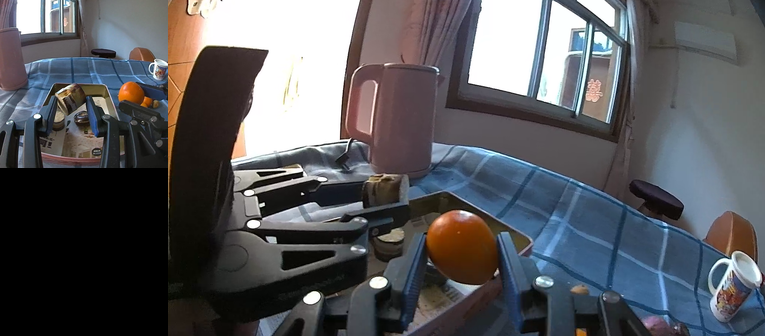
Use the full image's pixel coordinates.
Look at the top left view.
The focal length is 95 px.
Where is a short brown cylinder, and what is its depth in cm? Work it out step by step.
Pixel: (71, 100)
Edge pixels: (63, 87), (77, 108)
Size in the image = √((77 − 63)² + (108 − 87)²) = 25 px
Real size ≈ 3.0 cm
Depth = focal length × real size ÷ size in the image = 95 × 3.0 ÷ 25 = 11.4 cm
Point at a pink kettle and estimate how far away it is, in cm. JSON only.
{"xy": [6, 60], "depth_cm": 27.6}
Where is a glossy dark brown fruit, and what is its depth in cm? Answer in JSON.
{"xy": [82, 118], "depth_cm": 17.0}
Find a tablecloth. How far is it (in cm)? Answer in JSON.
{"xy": [85, 69], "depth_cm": 42.4}
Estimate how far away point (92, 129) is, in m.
0.08
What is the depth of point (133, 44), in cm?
201.1
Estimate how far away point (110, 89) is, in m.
0.30
